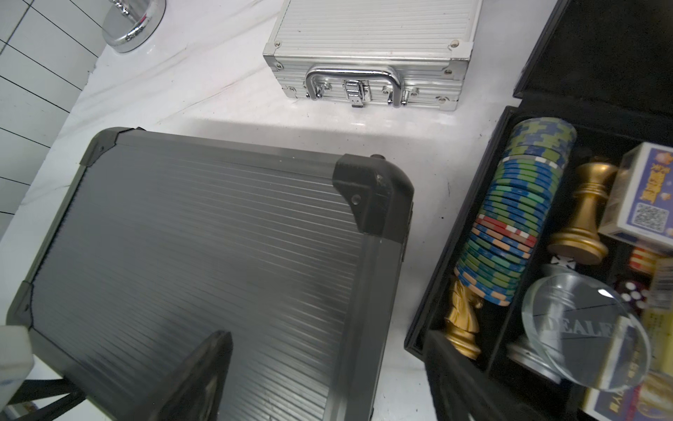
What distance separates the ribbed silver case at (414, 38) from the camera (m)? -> The range from the camera to the ribbed silver case at (414, 38) is 0.212 m.
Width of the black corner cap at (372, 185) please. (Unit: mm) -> In reality, the black corner cap at (372, 185) is 50 mm wide.
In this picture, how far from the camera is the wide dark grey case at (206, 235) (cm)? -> The z-distance from the camera to the wide dark grey case at (206, 235) is 17.6 cm.
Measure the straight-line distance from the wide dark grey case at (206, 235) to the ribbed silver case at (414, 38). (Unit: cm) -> distance from the wide dark grey case at (206, 235) to the ribbed silver case at (414, 38) is roughly 23.7 cm
